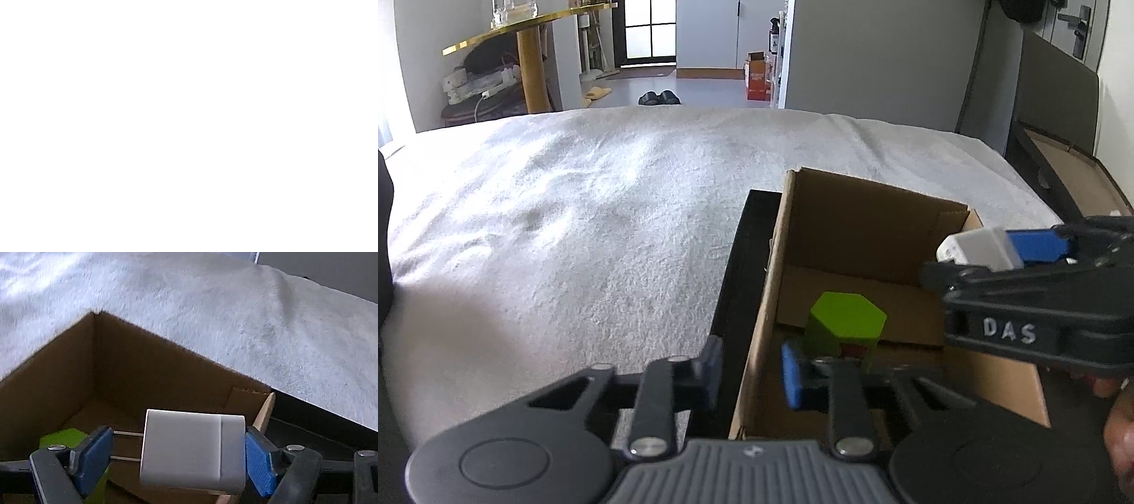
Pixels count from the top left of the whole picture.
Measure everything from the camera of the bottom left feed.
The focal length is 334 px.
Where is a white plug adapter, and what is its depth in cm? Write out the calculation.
Position in the image: (194, 455)
Endpoints: (192, 490), (197, 413)
Size in the image = √((197 − 192)² + (490 − 413)²) = 77 px
Actual size ≈ 3.0 cm
Depth = focal length × actual size ÷ size in the image = 334 × 3.0 ÷ 77 = 13.0 cm
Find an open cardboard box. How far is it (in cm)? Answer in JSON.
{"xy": [96, 352], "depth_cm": 25.8}
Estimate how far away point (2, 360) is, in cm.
31.2
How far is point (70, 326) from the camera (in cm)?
21.9
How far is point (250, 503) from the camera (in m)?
0.23
